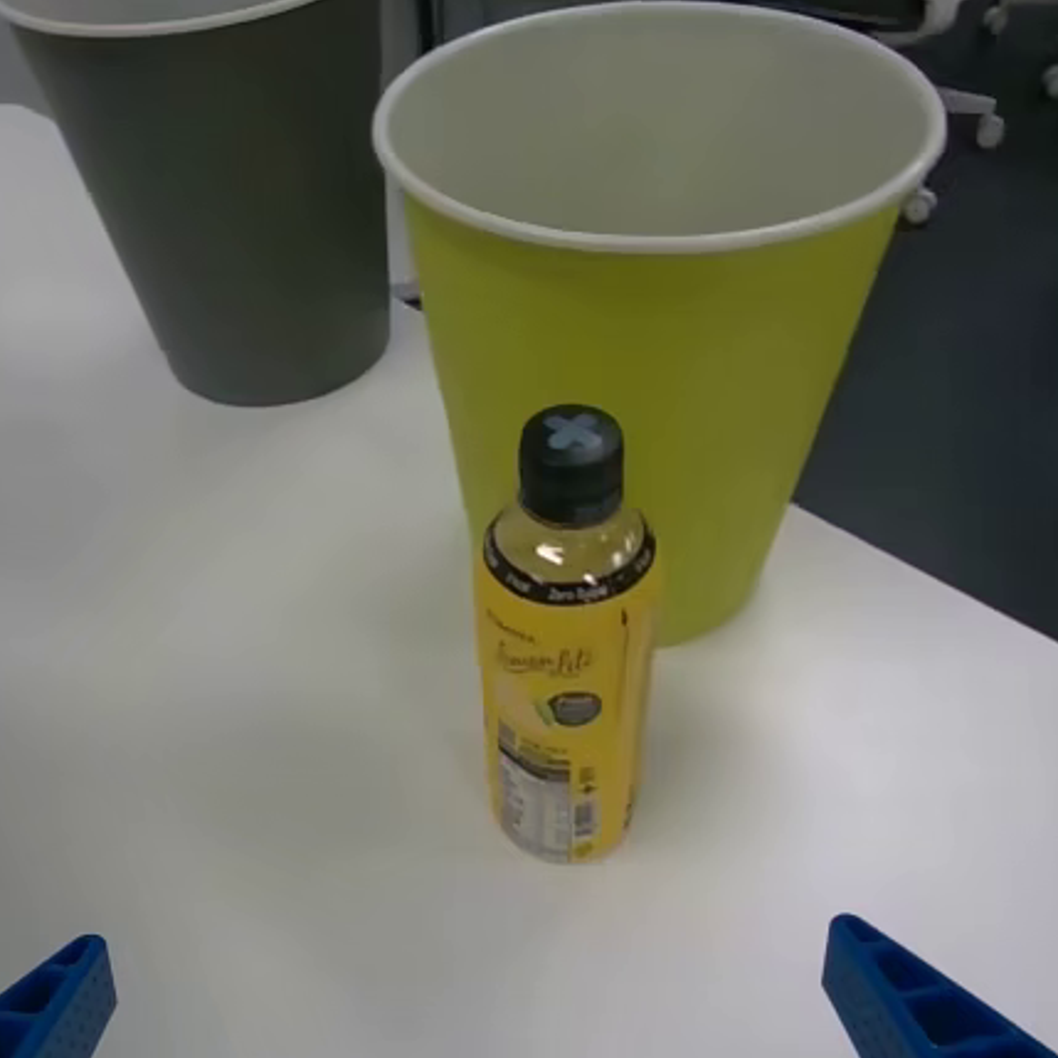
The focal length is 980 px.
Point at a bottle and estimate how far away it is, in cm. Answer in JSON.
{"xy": [568, 593], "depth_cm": 29.3}
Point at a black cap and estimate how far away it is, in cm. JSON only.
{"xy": [570, 464], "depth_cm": 27.0}
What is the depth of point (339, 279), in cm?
58.6
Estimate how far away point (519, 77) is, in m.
0.424
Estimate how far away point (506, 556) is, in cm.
30.1
